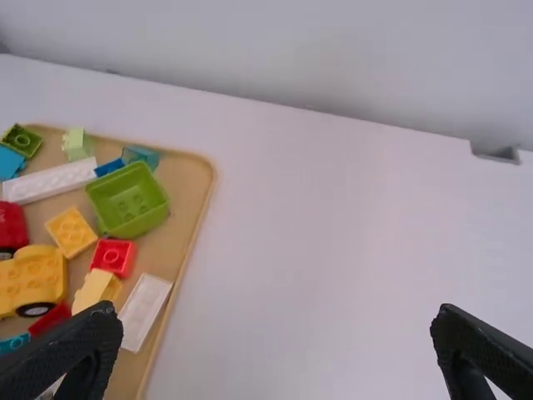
> The tan tray located at (189,178) is to the right of the end effector, true? (yes/no)
No
> what's the forward distance to the tan tray located at (189,178) from the fingertips along the tool axis
In cm, please.
Roughly 29.0 cm
